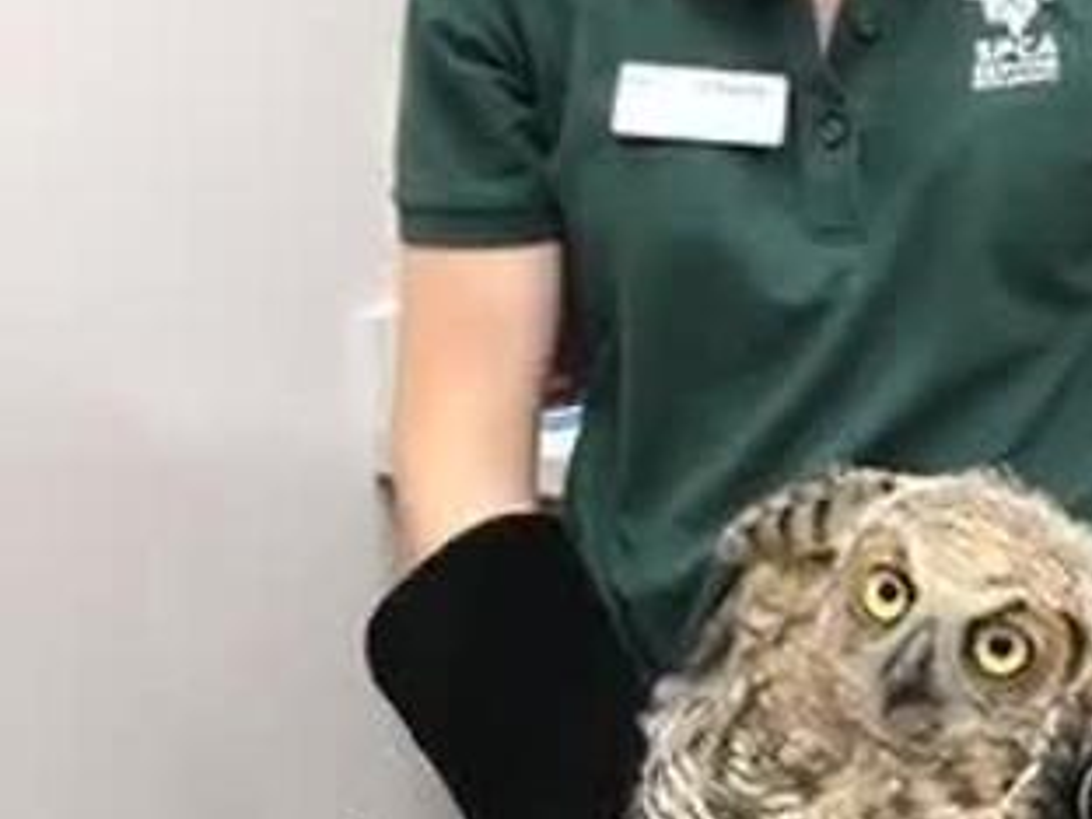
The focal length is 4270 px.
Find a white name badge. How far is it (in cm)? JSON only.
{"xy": [701, 106], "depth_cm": 182.5}
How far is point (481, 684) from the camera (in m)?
1.801
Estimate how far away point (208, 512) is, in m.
2.606
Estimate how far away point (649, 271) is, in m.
1.853
